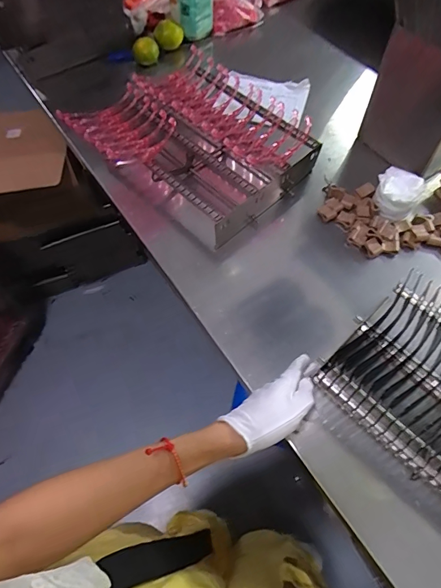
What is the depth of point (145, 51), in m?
0.841
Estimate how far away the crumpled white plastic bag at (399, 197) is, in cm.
63.7
